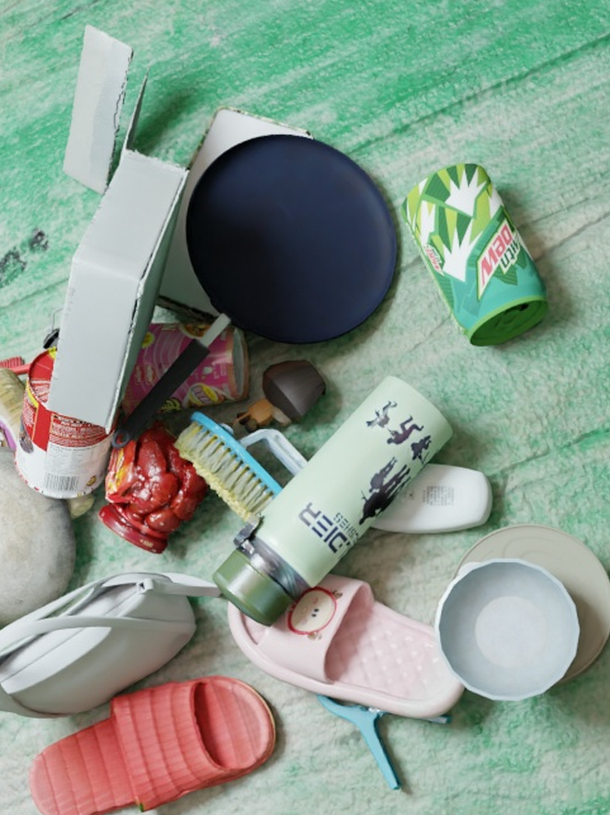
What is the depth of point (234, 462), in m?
1.00
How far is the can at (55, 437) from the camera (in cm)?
105.4
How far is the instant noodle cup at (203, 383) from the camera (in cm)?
108.6
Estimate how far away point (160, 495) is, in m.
1.01
